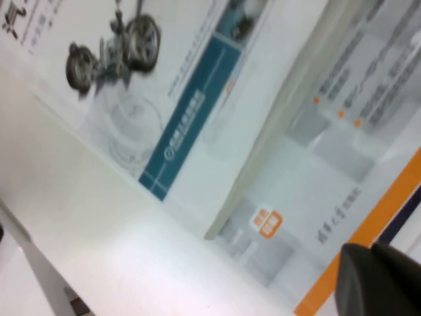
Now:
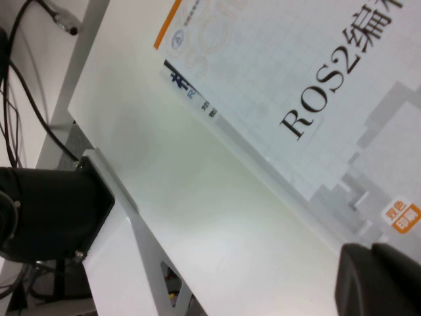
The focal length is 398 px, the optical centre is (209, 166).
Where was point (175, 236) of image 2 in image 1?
[72, 262]
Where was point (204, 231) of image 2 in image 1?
[101, 253]
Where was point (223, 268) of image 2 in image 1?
[124, 288]
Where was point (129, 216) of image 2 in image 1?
[21, 245]
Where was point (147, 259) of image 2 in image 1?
[47, 289]
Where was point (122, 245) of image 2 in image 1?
[18, 278]
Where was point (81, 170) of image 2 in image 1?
out of view
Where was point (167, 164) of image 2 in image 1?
[56, 188]
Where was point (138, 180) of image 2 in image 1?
[27, 207]
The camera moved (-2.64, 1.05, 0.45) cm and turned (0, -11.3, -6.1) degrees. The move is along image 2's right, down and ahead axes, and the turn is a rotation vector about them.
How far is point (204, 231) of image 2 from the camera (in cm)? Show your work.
Same point in image 1: (101, 253)
Lens distortion: small
Corrected for the turn = (101, 253) rotated by (0, 11.3, 6.1) degrees = (174, 243)
Parallax in x = 174 − 204 = -30 px
Pixels from centre = 174 − 209 = -35 px
Depth = (focal length × move right − pixels from centre × move ahead) / parallax = (398 × (-2.64) − (-35) × 0.45) / (-30) = (-1050.72 − (-15.75)) / (-30) = -1034.97 / (-30) = 34.5 cm
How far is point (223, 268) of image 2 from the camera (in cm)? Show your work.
Same point in image 1: (124, 288)
Lens distortion: small
Corrected for the turn = (124, 288) rotated by (0, 11.3, 6.1) degrees = (192, 280)
Parallax in x = 192 − 223 = -31 px
Pixels from centre = 192 − 209 = -17 px
Depth = (focal length × move right − pixels from centre × move ahead) / parallax = (398 × (-2.64) − (-17) × 0.45) / (-31) = (-1050.72 − (-7.65)) / (-31) = -1043.07 / (-31) = 33.6 cm
